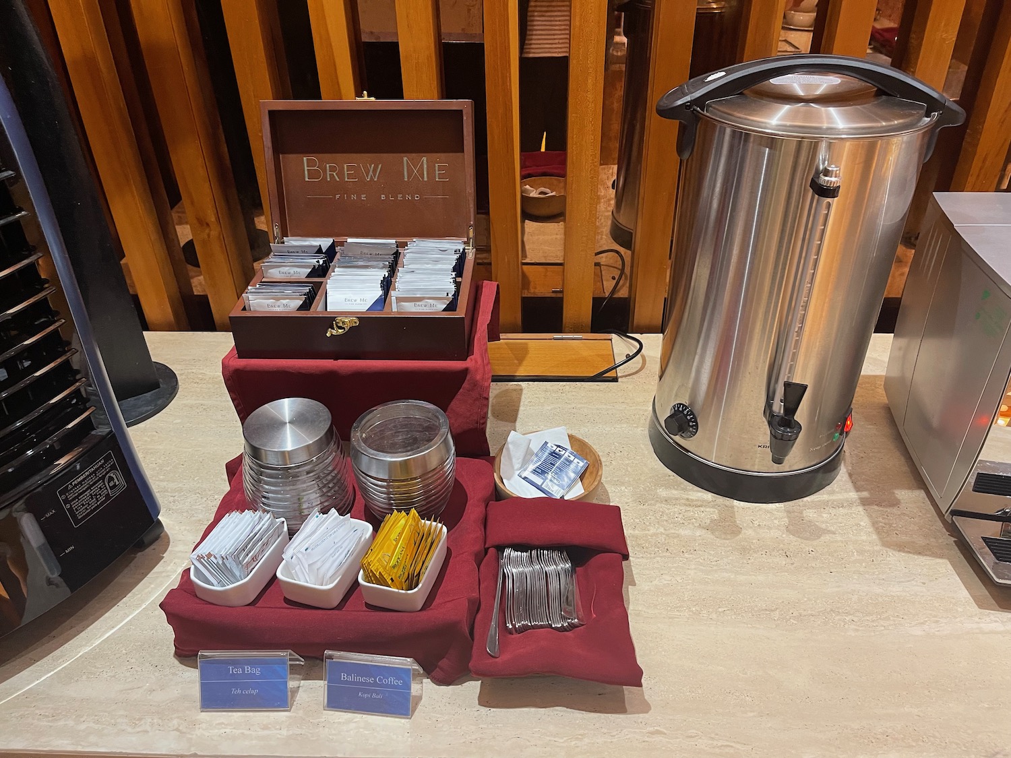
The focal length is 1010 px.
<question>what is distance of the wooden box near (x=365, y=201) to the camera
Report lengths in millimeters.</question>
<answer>Somewhere near 1226 mm.</answer>
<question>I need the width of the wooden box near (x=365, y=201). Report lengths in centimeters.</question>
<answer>About 24.6 cm across.</answer>
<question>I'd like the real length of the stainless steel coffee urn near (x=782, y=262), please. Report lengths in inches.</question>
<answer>It's 17.3 in long.</answer>
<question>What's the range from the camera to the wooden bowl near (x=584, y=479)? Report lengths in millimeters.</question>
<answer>I'd estimate 1103 mm.</answer>
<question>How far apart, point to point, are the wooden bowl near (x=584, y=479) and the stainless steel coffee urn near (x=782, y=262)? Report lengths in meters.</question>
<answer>approx 0.315 m</answer>
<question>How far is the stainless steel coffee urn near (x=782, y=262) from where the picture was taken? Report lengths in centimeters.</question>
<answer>It's 97.1 cm away.</answer>
